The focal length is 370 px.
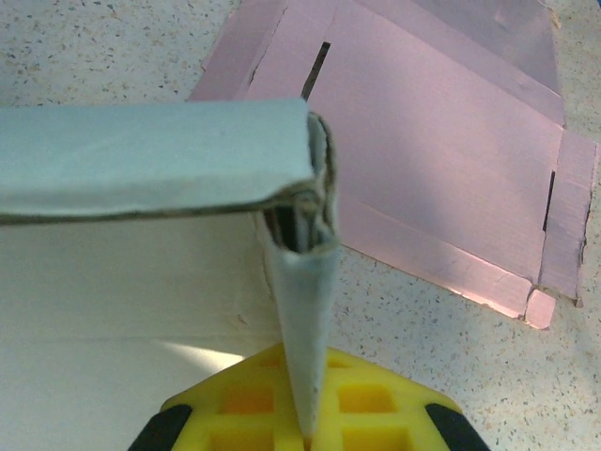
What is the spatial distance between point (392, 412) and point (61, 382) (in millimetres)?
100

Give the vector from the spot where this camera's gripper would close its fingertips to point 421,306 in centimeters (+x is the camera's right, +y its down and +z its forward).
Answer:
(7.3, 1.3, 13.4)

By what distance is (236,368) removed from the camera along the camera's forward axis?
0.254ft

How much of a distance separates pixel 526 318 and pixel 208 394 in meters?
0.250

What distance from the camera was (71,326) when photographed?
0.347 ft

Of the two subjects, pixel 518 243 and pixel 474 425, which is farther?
pixel 518 243

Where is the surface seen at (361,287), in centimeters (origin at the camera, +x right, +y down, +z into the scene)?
(3.5, 3.4, 21.8)

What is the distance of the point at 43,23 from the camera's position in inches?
7.79

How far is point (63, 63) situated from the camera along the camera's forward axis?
0.196 metres

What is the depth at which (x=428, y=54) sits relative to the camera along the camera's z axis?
257 millimetres

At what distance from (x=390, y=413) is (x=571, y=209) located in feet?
0.931

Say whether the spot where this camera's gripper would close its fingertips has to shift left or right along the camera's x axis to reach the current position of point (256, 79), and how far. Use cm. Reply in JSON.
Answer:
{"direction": "left", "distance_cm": 2.8}

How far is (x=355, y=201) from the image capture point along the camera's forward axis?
223 millimetres

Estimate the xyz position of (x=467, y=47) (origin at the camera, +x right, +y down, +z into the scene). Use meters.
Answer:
(0.124, -0.137, 0.274)

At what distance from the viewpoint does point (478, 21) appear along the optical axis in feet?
0.970

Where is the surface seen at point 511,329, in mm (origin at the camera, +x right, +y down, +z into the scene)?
(142, 68, 246)

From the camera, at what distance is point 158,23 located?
0.222 metres

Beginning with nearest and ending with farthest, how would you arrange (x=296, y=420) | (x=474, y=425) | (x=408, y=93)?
(x=296, y=420) → (x=474, y=425) → (x=408, y=93)

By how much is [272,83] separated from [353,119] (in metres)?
0.054

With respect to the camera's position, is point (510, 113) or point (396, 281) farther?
point (510, 113)

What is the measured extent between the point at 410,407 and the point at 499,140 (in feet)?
0.832

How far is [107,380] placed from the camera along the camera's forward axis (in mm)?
112

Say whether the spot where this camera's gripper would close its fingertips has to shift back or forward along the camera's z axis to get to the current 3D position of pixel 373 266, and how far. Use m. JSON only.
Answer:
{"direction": "forward", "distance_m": 0.131}

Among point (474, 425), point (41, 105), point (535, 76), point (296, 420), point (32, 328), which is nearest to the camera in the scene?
point (296, 420)

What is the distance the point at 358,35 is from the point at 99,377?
239 millimetres

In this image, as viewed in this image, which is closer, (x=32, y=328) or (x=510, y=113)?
(x=32, y=328)

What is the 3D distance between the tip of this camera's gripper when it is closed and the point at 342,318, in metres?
0.118
